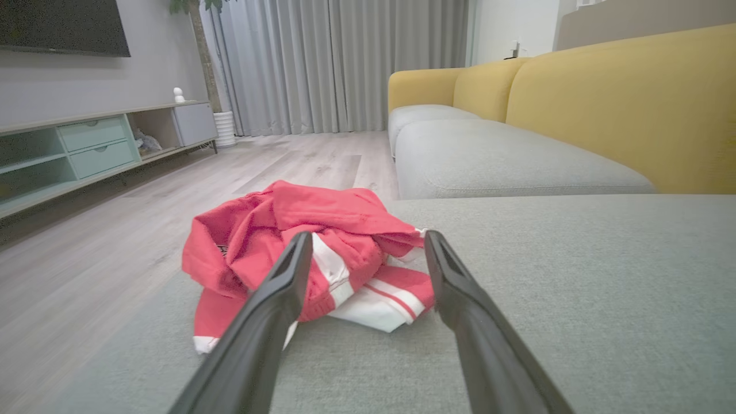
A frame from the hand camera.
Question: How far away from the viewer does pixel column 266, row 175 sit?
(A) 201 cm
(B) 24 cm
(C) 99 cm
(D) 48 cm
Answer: (A) 201 cm

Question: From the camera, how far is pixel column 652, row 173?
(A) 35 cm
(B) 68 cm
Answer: (B) 68 cm

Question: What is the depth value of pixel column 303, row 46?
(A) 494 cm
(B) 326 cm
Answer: (B) 326 cm

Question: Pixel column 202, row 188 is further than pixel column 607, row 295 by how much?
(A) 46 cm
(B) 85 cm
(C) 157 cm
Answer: (C) 157 cm

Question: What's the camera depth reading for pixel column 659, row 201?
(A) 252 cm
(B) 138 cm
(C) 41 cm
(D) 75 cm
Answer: (C) 41 cm

